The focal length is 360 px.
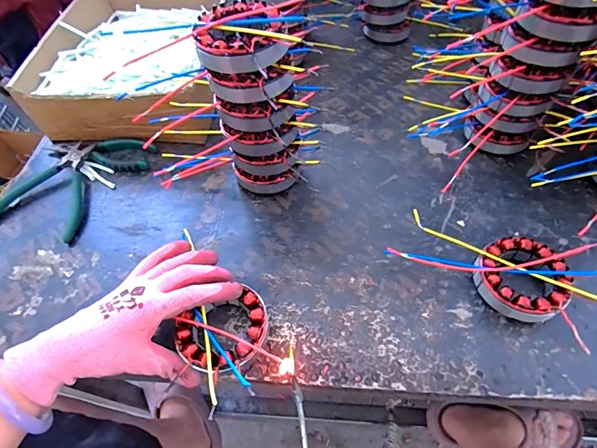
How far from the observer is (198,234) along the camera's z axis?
1.439ft

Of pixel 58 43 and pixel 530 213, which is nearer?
pixel 530 213

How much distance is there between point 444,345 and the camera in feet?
1.152

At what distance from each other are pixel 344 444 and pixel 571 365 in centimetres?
58.6

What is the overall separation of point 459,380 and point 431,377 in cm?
2.5

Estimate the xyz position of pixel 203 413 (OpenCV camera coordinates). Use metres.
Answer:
(-0.172, 0.342, 0.659)

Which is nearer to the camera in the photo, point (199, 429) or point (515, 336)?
point (515, 336)

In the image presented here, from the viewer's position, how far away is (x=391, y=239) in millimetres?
425

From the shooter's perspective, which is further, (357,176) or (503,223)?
(357,176)

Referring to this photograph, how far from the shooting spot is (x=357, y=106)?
0.570m

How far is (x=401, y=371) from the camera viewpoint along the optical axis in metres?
0.340

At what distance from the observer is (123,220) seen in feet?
1.493

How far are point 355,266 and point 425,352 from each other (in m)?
0.114

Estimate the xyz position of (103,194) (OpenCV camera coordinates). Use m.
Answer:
(-0.254, -0.038, 0.479)

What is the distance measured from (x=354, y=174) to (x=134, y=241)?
28.8cm

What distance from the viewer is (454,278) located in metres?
0.391

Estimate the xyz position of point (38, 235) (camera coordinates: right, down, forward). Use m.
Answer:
(-0.315, 0.014, 0.447)

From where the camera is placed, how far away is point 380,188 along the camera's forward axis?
47.3cm

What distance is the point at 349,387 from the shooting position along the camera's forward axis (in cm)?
33.5

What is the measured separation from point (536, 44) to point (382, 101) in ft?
0.760

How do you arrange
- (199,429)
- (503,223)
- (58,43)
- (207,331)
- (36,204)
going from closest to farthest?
(207,331) → (503,223) → (36,204) → (58,43) → (199,429)

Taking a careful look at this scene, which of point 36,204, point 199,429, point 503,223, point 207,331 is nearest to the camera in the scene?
point 207,331

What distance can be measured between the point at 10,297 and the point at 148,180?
7.89 inches
